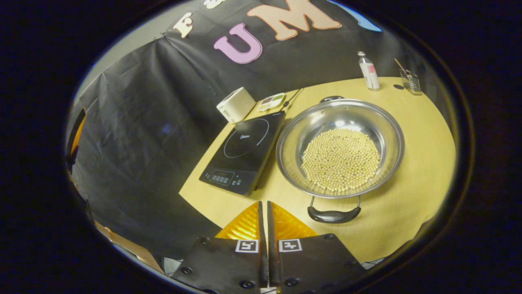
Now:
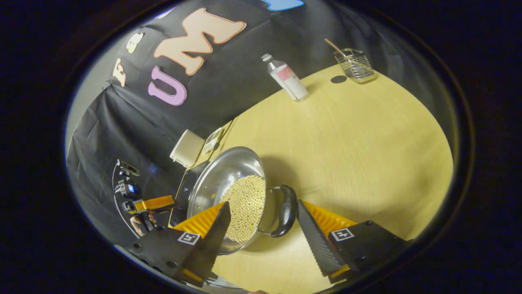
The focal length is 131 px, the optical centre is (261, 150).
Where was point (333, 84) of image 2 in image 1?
[395, 88]
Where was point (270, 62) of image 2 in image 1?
[362, 57]
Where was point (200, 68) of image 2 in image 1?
[291, 38]
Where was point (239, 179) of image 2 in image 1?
[334, 129]
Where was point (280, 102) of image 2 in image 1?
[354, 87]
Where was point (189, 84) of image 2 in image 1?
[269, 47]
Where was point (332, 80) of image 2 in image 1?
[394, 85]
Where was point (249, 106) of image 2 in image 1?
[319, 82]
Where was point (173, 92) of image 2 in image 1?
[246, 50]
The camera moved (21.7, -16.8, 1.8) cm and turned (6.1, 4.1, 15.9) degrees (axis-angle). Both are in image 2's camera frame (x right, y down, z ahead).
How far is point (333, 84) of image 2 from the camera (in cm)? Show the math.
Same point in image 1: (395, 88)
Lens distortion: too large to triangulate
Depth ≈ 31.0 cm
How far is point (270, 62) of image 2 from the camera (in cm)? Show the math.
Same point in image 1: (362, 57)
Lens distortion: too large to triangulate
Depth ≈ 28.9 cm
